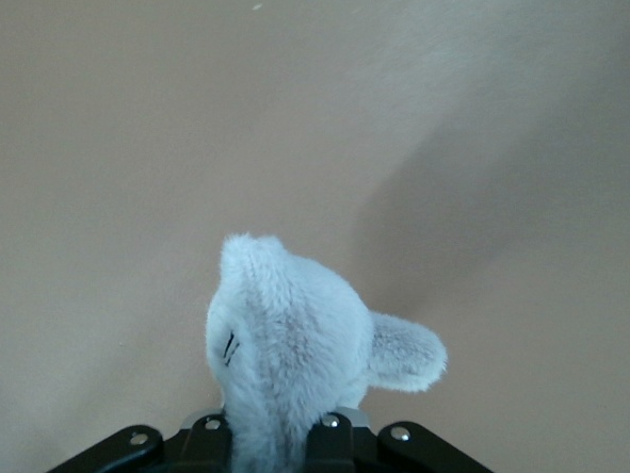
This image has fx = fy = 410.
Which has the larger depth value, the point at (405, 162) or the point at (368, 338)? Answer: the point at (405, 162)
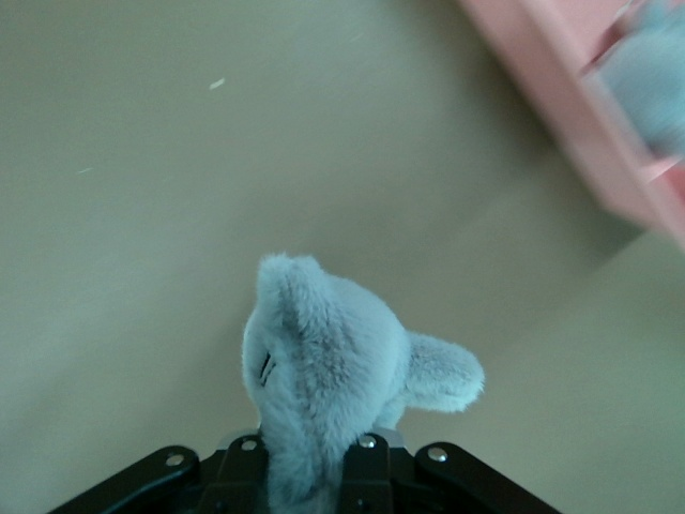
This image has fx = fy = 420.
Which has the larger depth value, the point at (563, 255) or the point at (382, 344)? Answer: the point at (563, 255)
